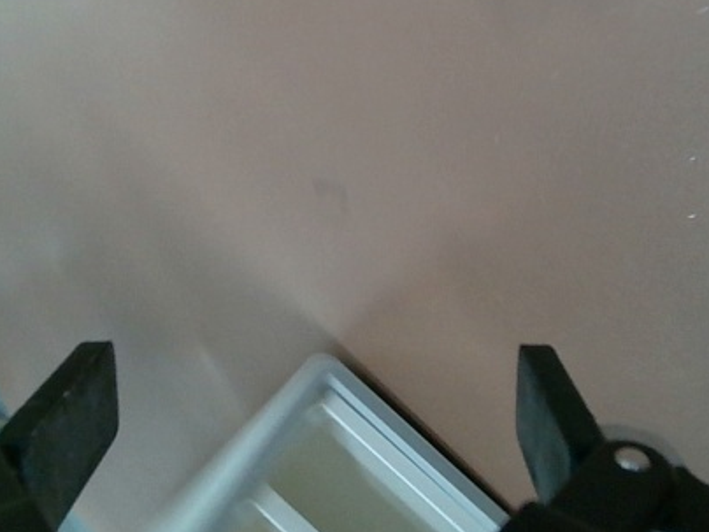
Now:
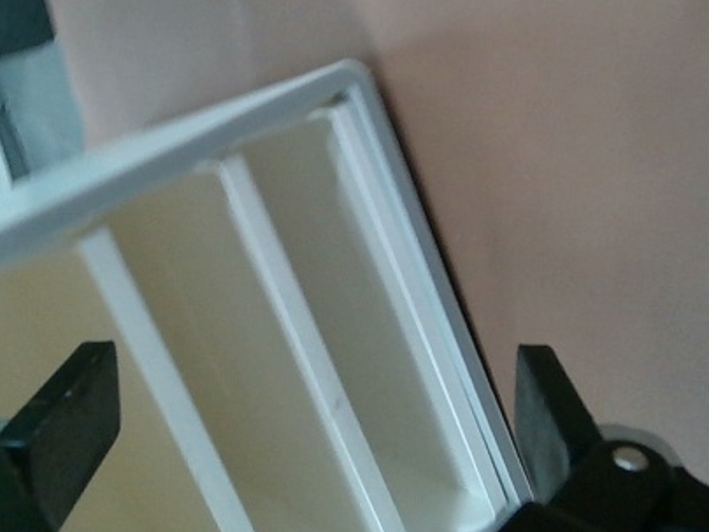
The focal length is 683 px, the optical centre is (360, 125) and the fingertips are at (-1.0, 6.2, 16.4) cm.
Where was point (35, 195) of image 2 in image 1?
out of view
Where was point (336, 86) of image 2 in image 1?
[316, 383]
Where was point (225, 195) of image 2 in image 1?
[269, 529]
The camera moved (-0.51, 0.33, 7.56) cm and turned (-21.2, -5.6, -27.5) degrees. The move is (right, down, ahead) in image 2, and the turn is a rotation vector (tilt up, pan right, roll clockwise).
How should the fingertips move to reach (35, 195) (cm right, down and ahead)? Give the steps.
Same point in image 1: out of view, so can't triangulate
Depth ≈ 27.4 cm
Right of the camera = (x - centre x) × depth / focal length = (35 - 360) × 27.4 / 683 = -13.0 cm
Down from the camera = (y - centre y) × depth / focal length = (195 - 125) × 27.4 / 683 = 2.8 cm
From the fingertips = (right, down, depth) - fingertips = (-13.0, 2.8, 27.4) - (-1.0, 6.2, 16.4) = (-12.0, -3.4, 11.0) cm
Would the fingertips close on that exact spot? no
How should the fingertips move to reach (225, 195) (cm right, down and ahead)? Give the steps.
Same point in image 1: (269, 529)
Lens distortion: small, but the parallax is too slight for a reliable depth
Depth ≈ 30.5 cm
Right of the camera = (x - centre x) × depth / focal length = (225 - 360) × 30.5 / 683 = -6.0 cm
Down from the camera = (y - centre y) × depth / focal length = (195 - 125) × 30.5 / 683 = 3.1 cm
From the fingertips = (right, down, depth) - fingertips = (-6.0, 3.1, 30.5) - (-1.0, 6.2, 16.4) = (-5.0, -3.1, 14.1) cm
Would the fingertips close on that exact spot? no
